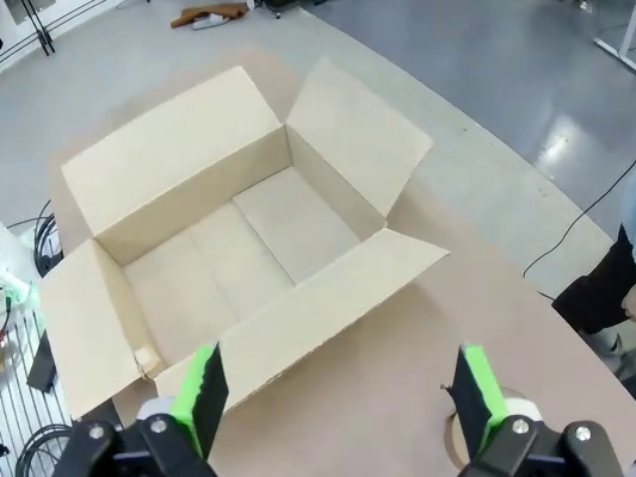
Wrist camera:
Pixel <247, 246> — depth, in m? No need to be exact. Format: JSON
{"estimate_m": 0.66}
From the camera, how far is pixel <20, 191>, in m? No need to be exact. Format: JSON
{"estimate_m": 2.06}
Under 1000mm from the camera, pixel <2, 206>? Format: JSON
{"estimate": false}
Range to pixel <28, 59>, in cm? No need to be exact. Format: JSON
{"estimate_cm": 306}
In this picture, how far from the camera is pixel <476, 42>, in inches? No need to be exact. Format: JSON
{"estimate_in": 95}
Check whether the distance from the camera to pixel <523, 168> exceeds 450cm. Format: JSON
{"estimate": false}
